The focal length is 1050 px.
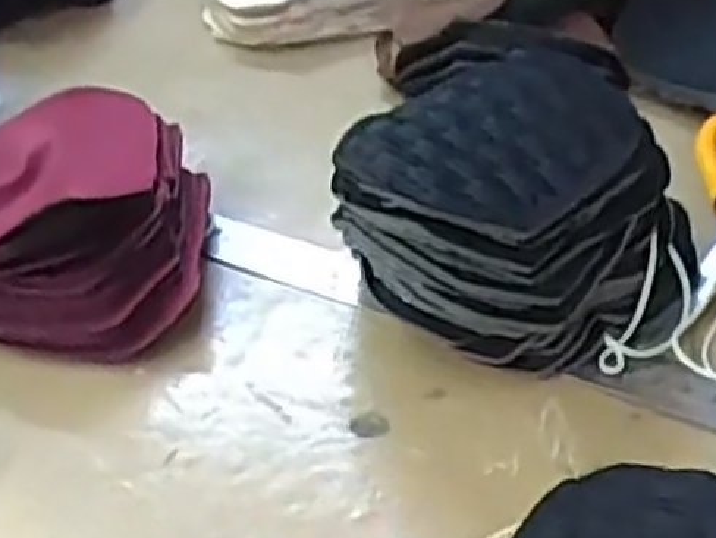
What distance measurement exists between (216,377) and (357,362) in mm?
48

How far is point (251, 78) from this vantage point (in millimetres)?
529

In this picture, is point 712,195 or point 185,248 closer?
point 185,248

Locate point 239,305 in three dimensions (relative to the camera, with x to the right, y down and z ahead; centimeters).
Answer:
(-4.4, 1.4, 39.1)

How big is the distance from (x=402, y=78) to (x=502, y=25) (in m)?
0.05

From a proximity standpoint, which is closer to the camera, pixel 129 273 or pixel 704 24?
pixel 129 273

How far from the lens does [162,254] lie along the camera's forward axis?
14.62 inches

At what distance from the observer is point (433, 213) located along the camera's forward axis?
1.038 feet

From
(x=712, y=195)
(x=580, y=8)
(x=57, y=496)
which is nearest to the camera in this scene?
(x=57, y=496)

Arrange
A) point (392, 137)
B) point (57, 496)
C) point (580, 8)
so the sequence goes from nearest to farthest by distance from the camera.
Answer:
point (57, 496) < point (392, 137) < point (580, 8)

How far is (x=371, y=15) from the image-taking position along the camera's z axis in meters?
0.55

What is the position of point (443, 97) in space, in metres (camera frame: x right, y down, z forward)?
(0.030, -0.060, 0.371)

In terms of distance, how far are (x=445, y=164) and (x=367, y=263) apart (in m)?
0.04

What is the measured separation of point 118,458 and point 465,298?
0.394ft

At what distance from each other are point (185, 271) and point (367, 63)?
0.20 m

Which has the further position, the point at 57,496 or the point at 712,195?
the point at 712,195

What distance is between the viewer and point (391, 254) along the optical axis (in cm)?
34.1

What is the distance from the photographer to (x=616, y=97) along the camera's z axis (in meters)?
0.37

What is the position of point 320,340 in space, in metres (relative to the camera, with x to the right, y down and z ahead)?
(-0.013, 0.026, 0.374)

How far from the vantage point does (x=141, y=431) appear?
0.34 metres

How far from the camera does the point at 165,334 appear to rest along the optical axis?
365 millimetres

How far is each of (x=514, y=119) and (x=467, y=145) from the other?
0.070 feet

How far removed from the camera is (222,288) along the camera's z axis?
1.302 ft
